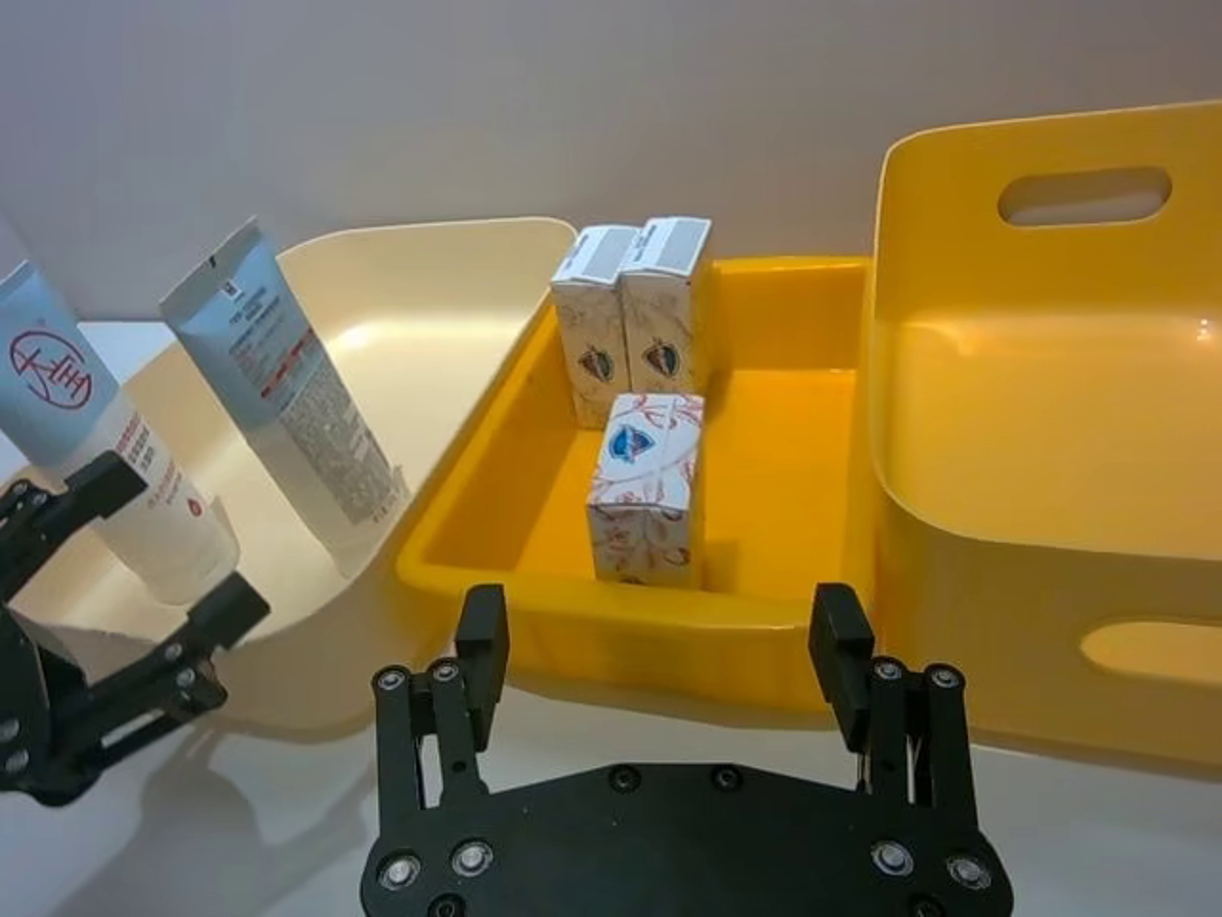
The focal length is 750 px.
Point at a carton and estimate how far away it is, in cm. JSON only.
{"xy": [642, 505], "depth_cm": 24.8}
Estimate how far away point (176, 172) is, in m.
0.573
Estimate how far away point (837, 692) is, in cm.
15.4
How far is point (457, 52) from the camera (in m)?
0.449
